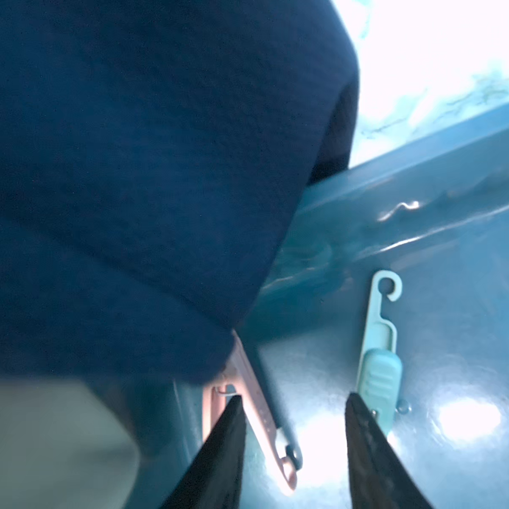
Which direction word would guide someone correctly about where the pinkish clothespin @ [259, 419] is relative to the mint clothespin @ [378, 352], right or left?

Left.

To close the gap between the mint clothespin @ [378, 352] and the pinkish clothespin @ [259, 419] by moving only the pinkish clothespin @ [259, 419], which way should the arm slide it in the image, left or right?

Right.

